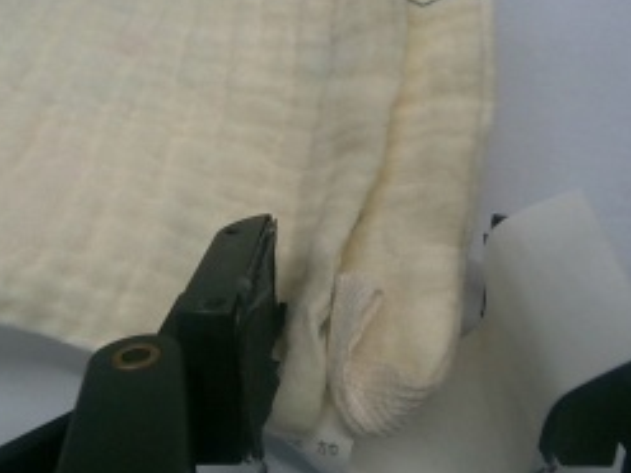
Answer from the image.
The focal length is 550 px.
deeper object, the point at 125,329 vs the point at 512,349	The point at 125,329.
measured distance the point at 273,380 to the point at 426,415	2.5 centimetres.
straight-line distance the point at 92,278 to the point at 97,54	7.2 centimetres.
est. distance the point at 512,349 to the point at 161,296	6.7 centimetres.
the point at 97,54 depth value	15.3 centimetres.
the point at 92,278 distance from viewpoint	11.4 centimetres.
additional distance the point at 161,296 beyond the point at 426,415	2.2 centimetres.
